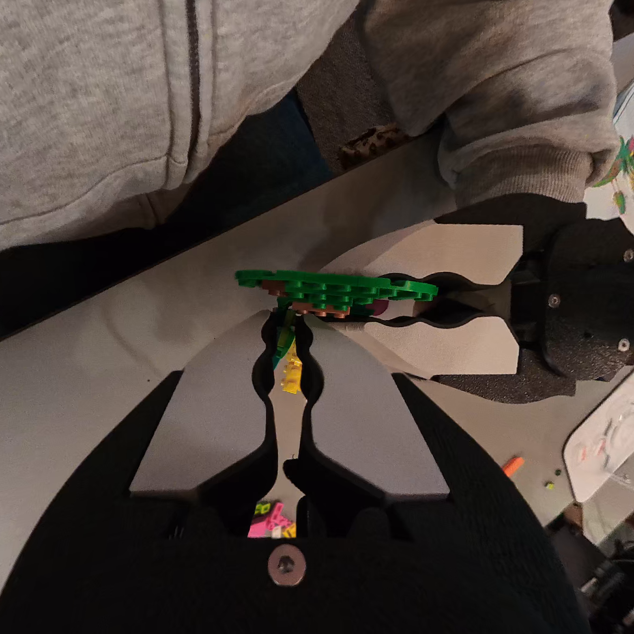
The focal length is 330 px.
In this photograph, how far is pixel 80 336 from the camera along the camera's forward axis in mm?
190

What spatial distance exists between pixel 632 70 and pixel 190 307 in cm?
47.4

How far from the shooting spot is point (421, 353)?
0.146 meters

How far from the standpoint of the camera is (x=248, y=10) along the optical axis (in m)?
0.102

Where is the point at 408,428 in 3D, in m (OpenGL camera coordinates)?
(0.021, -0.027, -0.078)

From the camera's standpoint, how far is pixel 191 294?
0.708ft

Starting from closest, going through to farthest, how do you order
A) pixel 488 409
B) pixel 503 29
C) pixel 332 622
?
1. pixel 332 622
2. pixel 503 29
3. pixel 488 409

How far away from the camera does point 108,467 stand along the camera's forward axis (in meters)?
0.063

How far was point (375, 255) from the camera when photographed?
0.142 meters

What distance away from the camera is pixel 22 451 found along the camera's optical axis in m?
0.186

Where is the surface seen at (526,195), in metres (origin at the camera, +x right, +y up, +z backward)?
(0.090, 0.052, -0.156)

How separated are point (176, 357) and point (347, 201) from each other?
0.169 m

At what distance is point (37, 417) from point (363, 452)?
221 millimetres

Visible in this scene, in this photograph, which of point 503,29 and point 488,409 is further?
point 488,409

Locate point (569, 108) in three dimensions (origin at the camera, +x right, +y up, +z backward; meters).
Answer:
(0.146, 0.120, -0.214)

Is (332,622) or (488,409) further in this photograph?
(488,409)

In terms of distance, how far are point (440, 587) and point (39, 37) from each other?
0.441ft

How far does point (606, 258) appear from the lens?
6.33 inches

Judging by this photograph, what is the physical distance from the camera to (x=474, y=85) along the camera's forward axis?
0.220m

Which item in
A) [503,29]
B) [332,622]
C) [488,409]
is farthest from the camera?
[488,409]

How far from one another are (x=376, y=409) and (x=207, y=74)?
0.366ft

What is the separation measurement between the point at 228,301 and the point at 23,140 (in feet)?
0.477
